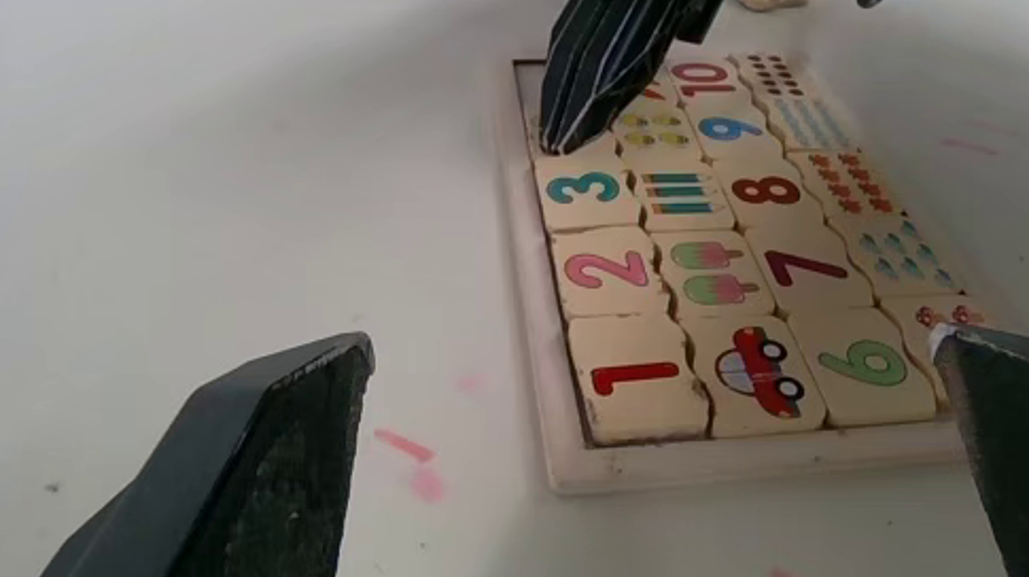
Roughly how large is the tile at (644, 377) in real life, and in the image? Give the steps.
True size ≈ 2.6 cm
Edges: (580, 382), (692, 374)
Size in the image = √((692 - 580)² + (382 - 374)²) = 112 px
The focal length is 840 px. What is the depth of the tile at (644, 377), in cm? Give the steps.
Depth = focal length · true size / size in the image = 840 · 2.6 / 112 = 19.5 cm
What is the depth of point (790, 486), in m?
0.180
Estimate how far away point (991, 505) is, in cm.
8.9
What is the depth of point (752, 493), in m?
0.178
